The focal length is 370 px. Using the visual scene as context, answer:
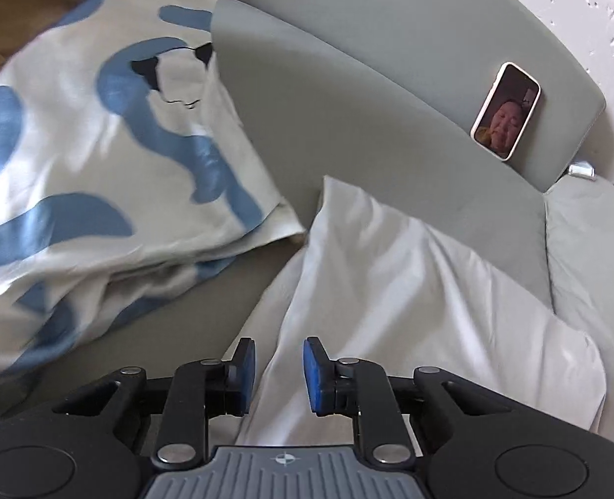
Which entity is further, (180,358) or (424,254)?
(424,254)

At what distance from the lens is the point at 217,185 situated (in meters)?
0.212

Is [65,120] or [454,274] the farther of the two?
[454,274]

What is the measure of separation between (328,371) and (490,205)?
0.418 m

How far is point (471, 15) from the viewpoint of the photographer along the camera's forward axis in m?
0.464

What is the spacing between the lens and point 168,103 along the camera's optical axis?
0.696 ft

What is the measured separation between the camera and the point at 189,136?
214 mm

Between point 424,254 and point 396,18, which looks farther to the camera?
point 396,18

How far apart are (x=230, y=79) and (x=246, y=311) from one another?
0.244 m

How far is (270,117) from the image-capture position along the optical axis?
1.067ft

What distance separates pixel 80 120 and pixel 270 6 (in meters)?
0.488

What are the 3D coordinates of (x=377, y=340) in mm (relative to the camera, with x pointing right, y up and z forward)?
(47, -59, 231)

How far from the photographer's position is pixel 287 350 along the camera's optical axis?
192 mm

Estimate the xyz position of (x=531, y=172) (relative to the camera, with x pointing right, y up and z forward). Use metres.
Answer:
(0.415, 0.143, 0.570)

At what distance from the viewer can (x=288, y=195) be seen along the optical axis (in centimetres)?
28.0

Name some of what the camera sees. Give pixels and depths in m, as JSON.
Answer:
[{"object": "sofa seat", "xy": [348, 121], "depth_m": 0.382}, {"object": "blue-print cloth", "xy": [85, 144], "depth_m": 0.157}]

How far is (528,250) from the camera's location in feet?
1.419

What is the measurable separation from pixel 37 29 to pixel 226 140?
0.178m
